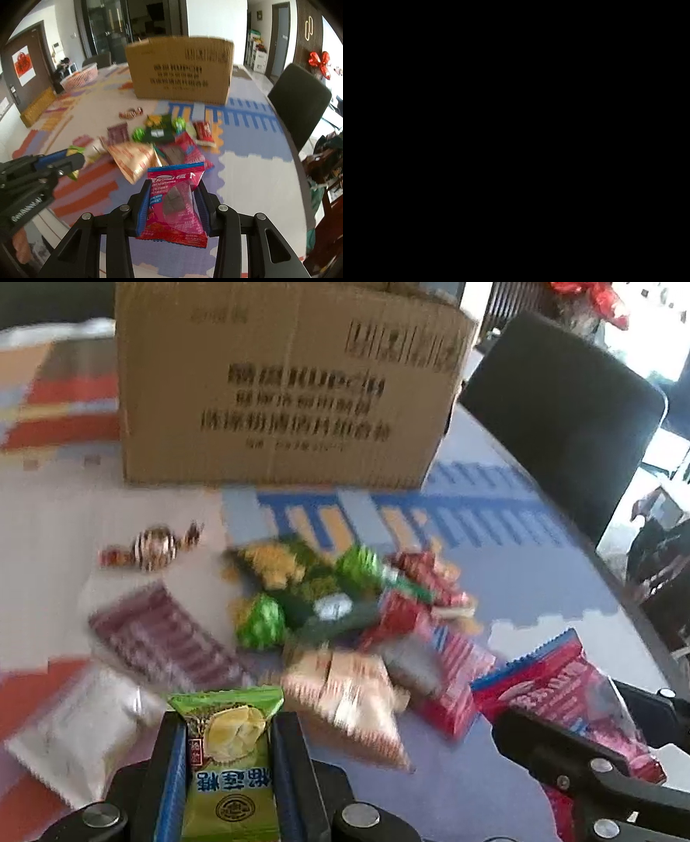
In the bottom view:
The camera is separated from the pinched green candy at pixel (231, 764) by 9.7 centimeters.
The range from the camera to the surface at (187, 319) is 23.6 centimeters.
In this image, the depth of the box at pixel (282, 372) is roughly 27.9 centimeters.
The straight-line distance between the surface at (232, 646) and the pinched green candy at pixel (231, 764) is 13.9 centimeters.
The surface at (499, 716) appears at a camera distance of 15.9 centimeters.
